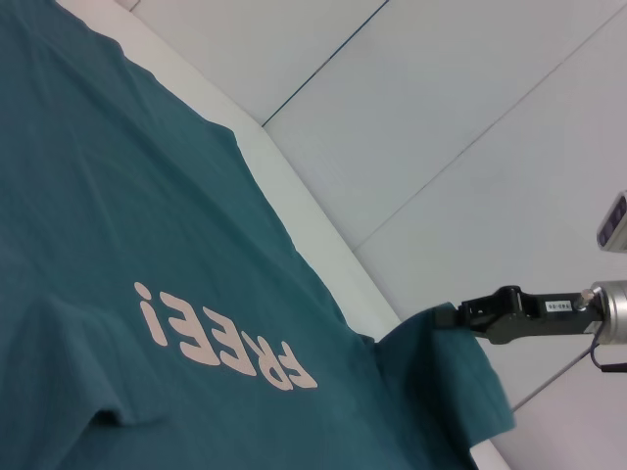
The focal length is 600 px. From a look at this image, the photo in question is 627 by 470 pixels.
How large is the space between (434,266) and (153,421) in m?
0.77

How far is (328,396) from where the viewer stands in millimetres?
459

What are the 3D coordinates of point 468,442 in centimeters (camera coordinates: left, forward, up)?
(-15.0, 56.1, -18.9)

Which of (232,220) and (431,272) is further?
(431,272)

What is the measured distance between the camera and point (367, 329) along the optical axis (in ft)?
2.38

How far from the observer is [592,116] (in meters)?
0.92

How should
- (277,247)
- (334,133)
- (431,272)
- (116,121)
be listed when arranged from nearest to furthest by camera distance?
1. (116,121)
2. (277,247)
3. (431,272)
4. (334,133)

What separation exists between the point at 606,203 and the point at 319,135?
0.53 meters

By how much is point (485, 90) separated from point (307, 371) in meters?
0.73

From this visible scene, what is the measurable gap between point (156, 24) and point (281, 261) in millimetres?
587

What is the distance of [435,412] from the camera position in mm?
586

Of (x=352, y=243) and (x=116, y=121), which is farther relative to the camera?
(x=352, y=243)

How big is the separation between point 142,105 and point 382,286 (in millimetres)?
542

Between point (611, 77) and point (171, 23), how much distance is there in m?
0.71

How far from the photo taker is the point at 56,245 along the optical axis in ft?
1.01

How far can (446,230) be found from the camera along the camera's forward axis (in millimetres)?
989

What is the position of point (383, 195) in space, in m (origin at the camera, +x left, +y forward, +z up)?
(-0.136, 1.068, 0.080)

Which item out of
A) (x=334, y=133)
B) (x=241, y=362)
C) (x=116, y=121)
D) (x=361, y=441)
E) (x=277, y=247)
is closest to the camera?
(x=241, y=362)

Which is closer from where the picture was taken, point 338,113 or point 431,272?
point 431,272

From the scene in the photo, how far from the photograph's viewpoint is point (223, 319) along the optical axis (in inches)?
16.00

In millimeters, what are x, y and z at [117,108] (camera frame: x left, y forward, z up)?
(172, 544, 119)

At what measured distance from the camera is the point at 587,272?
2.796 feet

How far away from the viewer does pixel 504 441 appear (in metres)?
0.84
